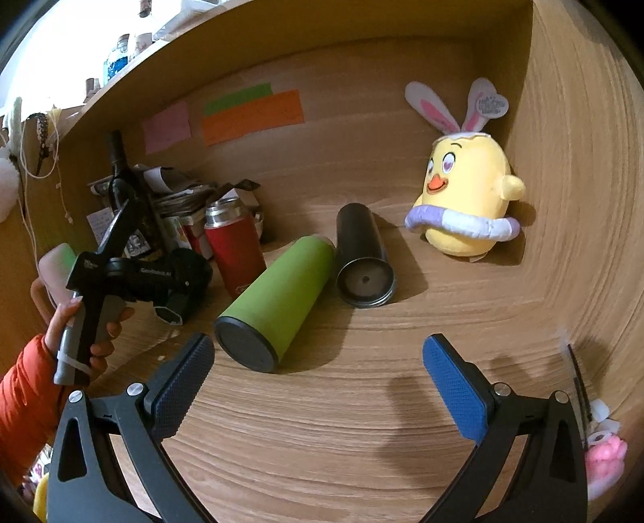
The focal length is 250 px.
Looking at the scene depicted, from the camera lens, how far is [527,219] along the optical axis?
239 mm

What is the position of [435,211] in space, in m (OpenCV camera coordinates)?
(0.141, -0.066, 0.266)

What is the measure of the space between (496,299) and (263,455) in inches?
11.20

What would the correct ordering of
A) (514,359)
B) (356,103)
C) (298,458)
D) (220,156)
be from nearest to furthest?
(298,458)
(514,359)
(356,103)
(220,156)

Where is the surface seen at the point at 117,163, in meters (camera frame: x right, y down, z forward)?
(-0.334, -0.173, 0.287)

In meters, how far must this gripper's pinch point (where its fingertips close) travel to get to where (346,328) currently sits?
0.12

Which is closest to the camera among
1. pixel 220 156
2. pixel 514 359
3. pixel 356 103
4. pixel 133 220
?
pixel 514 359

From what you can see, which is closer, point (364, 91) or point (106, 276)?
point (106, 276)

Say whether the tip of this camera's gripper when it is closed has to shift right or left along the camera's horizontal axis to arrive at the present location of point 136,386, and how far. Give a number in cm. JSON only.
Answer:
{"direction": "left", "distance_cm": 6.5}

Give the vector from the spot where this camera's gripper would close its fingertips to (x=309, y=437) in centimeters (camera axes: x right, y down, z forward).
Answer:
(-0.6, 8.8, 2.0)

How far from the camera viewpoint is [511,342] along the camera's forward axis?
17.7cm

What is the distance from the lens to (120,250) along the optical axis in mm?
201

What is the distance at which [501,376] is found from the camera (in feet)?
0.50

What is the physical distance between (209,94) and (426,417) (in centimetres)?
58.2

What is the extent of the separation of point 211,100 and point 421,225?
446 mm

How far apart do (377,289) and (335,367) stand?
0.331 ft

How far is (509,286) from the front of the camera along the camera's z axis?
9.64 inches

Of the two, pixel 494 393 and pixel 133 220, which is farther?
pixel 133 220

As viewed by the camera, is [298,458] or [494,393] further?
[298,458]

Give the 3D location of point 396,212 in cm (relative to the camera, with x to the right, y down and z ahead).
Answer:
(14.7, -10.0, 43.5)

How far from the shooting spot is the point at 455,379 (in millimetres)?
76

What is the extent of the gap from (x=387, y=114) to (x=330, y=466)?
0.46 m

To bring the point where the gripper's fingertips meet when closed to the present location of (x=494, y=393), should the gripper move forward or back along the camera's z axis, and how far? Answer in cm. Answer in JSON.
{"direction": "back", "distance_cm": 7.0}

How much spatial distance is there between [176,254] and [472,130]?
17.89 inches

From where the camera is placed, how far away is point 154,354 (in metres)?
0.24

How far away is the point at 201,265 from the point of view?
318mm

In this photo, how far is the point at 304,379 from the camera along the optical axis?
7.86 inches
